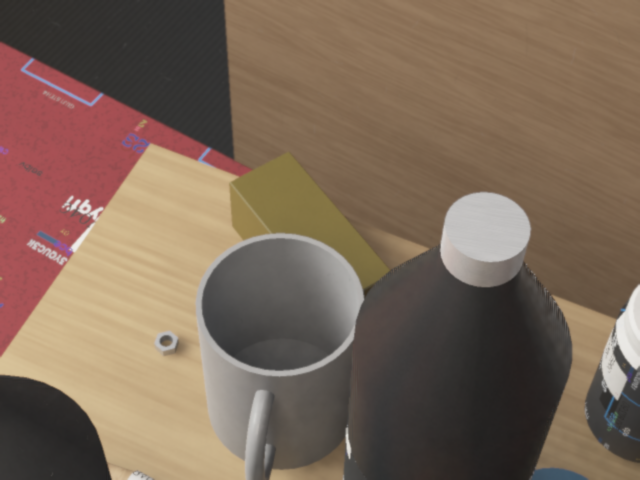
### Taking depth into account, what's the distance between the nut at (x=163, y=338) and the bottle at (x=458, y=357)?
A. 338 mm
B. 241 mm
A. 338 mm

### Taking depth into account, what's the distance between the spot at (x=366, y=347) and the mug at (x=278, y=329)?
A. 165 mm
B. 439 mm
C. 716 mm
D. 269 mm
D. 269 mm

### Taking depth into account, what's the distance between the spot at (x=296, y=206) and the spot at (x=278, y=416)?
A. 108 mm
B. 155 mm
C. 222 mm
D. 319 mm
B. 155 mm

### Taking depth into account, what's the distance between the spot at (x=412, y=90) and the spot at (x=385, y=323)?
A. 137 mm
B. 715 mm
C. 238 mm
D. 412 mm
B. 715 mm

